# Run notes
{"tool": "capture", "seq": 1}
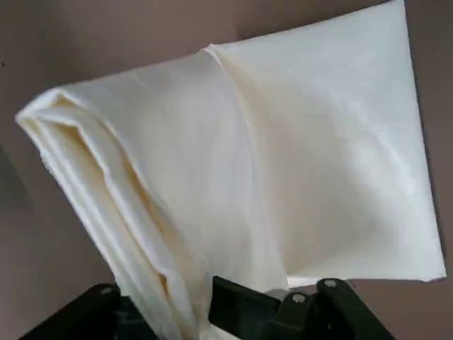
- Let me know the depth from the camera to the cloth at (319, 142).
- 257 millimeters.
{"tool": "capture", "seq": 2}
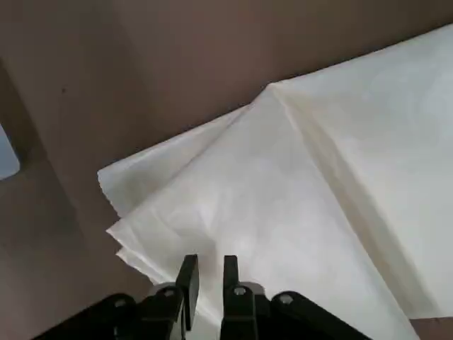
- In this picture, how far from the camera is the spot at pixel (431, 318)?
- 262 millimeters.
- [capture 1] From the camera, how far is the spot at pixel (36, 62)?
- 290 millimeters.
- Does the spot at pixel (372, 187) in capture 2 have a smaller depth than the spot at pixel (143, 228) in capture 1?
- No.
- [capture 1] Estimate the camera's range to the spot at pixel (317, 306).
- 99 millimeters.
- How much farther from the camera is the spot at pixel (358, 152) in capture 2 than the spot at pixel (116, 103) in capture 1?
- 129 millimeters.
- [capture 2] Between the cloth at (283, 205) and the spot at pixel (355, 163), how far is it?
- 74 millimeters.
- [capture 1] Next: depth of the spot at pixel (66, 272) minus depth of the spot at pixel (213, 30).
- 119 millimeters.
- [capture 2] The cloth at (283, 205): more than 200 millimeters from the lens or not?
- Yes.
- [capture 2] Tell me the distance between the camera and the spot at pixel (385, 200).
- 244 millimeters.
